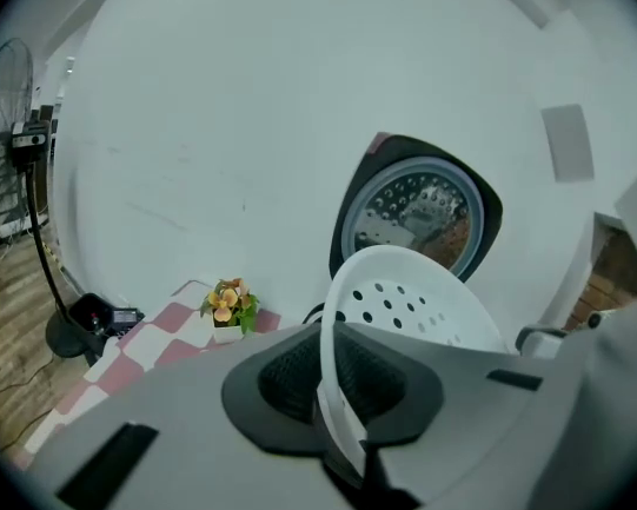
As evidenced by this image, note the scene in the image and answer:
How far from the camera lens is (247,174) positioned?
0.357 metres

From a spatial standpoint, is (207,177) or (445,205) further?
(207,177)

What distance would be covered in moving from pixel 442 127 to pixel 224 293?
1.873ft

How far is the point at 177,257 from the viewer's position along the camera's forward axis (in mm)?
453

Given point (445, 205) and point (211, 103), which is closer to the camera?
point (445, 205)

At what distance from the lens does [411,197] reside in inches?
8.50

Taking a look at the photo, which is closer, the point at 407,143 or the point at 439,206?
the point at 407,143

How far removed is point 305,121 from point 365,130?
12.5 centimetres

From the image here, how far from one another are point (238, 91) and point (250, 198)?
25.3cm

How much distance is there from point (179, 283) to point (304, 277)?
409mm

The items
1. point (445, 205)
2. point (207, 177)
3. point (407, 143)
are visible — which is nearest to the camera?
point (407, 143)

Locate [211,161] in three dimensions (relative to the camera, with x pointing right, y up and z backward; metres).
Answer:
(-0.255, 0.214, -0.350)

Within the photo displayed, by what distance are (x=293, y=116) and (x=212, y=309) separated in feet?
1.367

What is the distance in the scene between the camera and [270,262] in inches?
16.99

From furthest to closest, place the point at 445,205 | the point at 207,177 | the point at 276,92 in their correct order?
the point at 207,177 > the point at 276,92 > the point at 445,205

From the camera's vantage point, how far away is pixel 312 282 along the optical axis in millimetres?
442

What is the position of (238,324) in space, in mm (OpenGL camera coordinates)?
(-158, -139, -329)

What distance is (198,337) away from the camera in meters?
0.334

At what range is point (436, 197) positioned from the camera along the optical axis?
0.211m

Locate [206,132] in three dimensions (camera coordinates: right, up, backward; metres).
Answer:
(-0.268, 0.282, -0.323)

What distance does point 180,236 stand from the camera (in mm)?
427

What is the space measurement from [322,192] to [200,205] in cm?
30.6

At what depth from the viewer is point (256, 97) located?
0.289 metres
